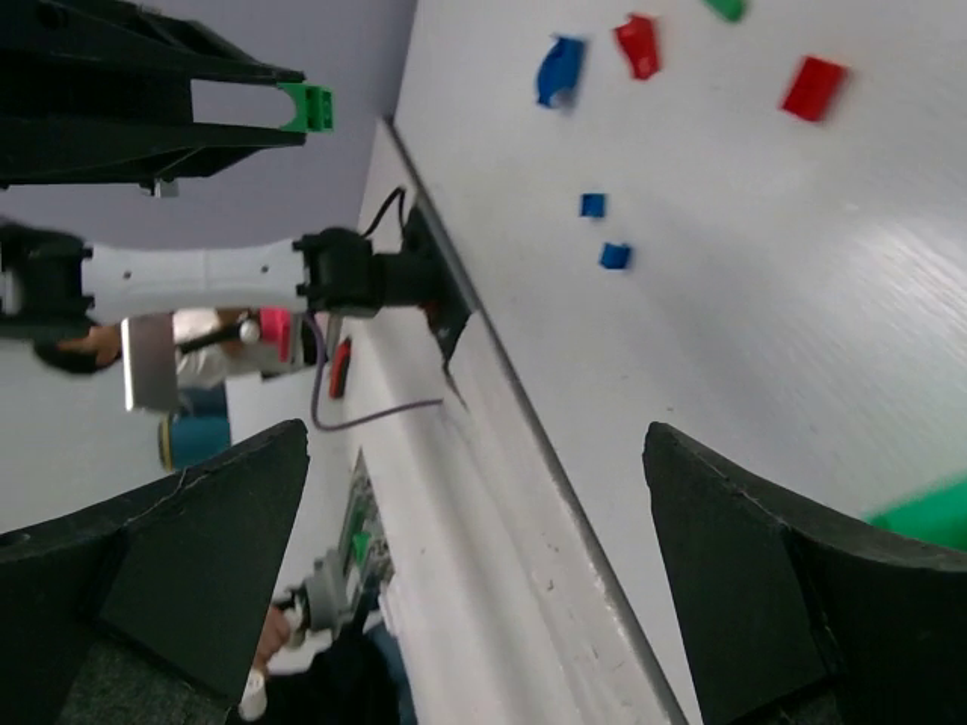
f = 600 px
Q1. To keep a napkin apart from the tray at (939, 514), which side of the photo, right or left, should it be placed on?
A. right
B. left
A1. B.

Q2. To slide the tray at (939, 514) to the horizontal centre of the photo, which way should it move, left or right?
A. right
B. left
A2. B.

Q3. If you push the scattered legos at (815, 86) sideways from its right side, as seen from the camera, does it move toward the gripper or away from the gripper?
A. toward the gripper
B. away from the gripper
A3. A.

